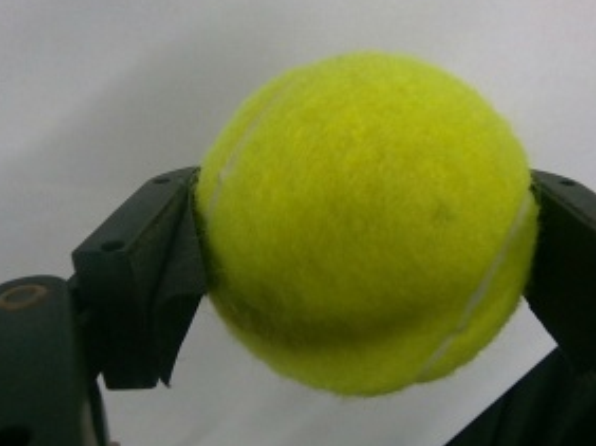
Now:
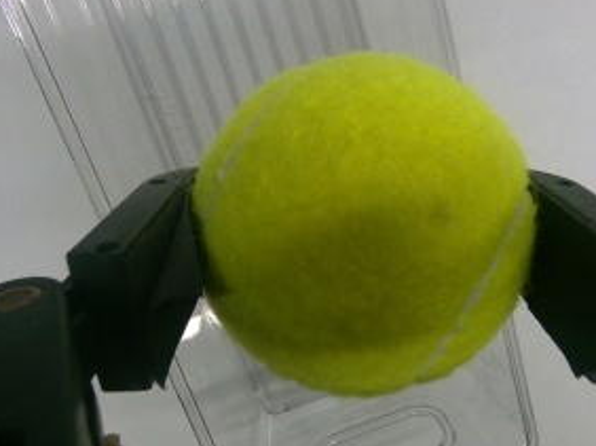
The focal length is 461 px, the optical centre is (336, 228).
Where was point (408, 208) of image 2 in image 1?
moved
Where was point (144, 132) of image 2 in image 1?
out of view
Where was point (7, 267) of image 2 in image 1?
out of view
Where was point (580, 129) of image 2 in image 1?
[105, 48]
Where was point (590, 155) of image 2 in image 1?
[144, 77]
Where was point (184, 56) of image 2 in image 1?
out of view
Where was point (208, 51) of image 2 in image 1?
out of view
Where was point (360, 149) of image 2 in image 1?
moved
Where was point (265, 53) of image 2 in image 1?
out of view
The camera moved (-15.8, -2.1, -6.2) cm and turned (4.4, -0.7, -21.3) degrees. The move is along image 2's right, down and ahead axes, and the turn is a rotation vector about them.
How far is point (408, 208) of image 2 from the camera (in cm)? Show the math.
In image 1: it moved, so can't triangulate
Depth by eye ≈ 6.3 cm
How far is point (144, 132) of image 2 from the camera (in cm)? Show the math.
In image 1: out of view, so can't triangulate
Depth by eye ≈ 17.9 cm
